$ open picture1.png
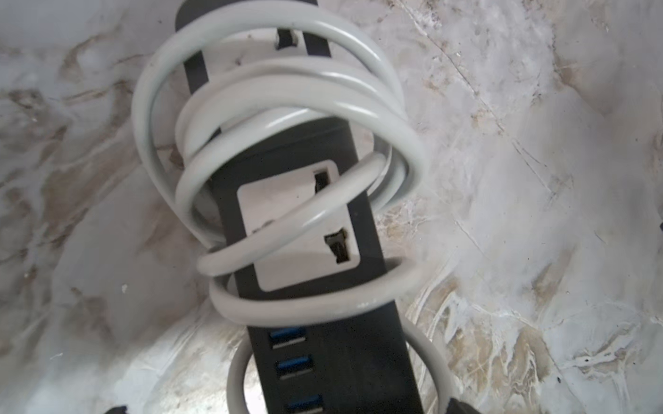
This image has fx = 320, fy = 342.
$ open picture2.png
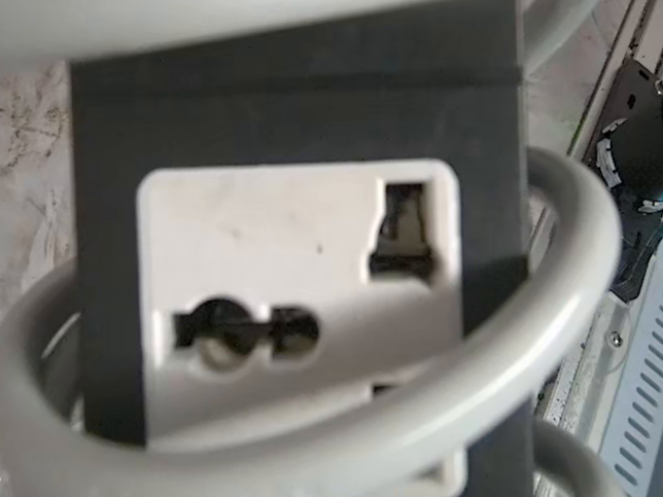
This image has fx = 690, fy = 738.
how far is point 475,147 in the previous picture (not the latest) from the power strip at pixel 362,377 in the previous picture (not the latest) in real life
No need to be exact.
17 cm
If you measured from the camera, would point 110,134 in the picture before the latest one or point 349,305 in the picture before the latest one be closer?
point 349,305 in the picture before the latest one
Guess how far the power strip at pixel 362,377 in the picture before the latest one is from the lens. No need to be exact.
10 cm
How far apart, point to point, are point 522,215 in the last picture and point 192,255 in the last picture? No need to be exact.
3 cm
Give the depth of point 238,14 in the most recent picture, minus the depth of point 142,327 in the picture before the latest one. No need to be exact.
-7 cm
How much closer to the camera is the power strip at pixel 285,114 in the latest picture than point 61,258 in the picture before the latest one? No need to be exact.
5 cm
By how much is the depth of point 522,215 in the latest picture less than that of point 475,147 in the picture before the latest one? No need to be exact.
15 cm
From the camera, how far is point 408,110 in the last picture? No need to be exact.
7 cm
